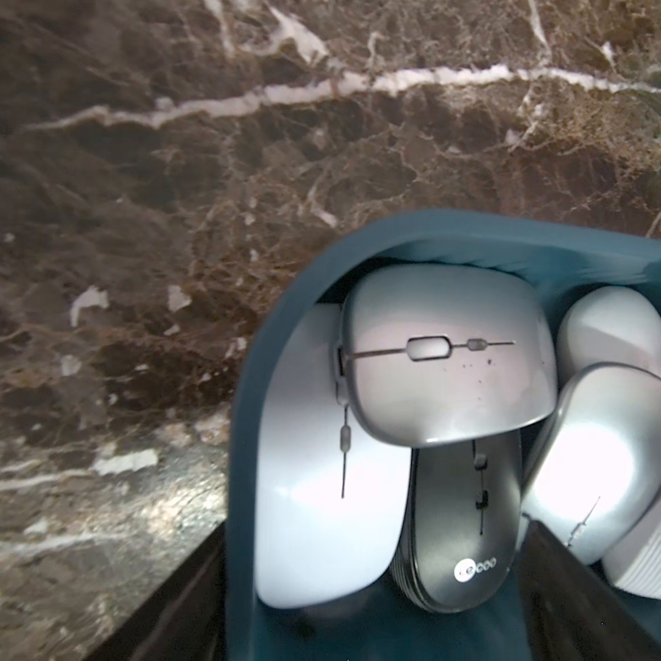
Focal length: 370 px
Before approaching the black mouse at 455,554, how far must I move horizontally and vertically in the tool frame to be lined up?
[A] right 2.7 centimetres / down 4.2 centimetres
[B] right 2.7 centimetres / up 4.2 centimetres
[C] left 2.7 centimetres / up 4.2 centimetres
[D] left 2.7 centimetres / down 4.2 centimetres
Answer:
A
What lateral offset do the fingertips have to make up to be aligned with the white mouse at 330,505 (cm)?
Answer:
left 1.6 centimetres
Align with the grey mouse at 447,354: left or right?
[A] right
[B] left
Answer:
A
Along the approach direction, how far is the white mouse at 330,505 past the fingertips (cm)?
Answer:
1.4 centimetres
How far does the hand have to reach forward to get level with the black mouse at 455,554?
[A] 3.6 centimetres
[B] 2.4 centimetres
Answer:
B
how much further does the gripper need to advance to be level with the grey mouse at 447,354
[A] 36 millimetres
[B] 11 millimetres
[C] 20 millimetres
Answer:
A
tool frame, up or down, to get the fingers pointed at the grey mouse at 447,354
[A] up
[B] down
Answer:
A
